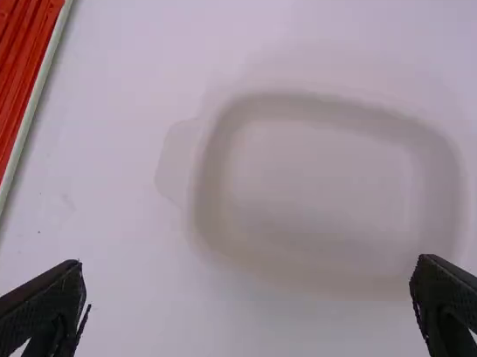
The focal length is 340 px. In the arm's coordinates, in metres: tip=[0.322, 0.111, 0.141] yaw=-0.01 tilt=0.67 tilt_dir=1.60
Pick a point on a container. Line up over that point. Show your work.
Container: at (326, 183)
Going straight down, the gripper lands at: (260, 244)
Gap right in the image ≈ 0.054 m
Gap up in the image ≈ 0.047 m
Image right, in the arm's axes = (cos(yaw), sin(yaw)) = (cos(-0.01), sin(-0.01)) = (1.000, -0.010)
Image up, in the arm's axes = (-sin(yaw), cos(yaw)) = (0.010, 1.000)
Move = gap right * image right + gap up * image up = 0.054 * (1.000, -0.010) + 0.047 * (0.010, 1.000) = (0.054, 0.046) m
Target = tip + move = (0.322, 0.111) + (0.054, 0.046) = (0.376, 0.157) m
Length of the move = sqrt(0.054^2 + 0.046^2) = 0.071 m
Lined up already (within 0.02 m)? 0.071 >= 0.02, so no
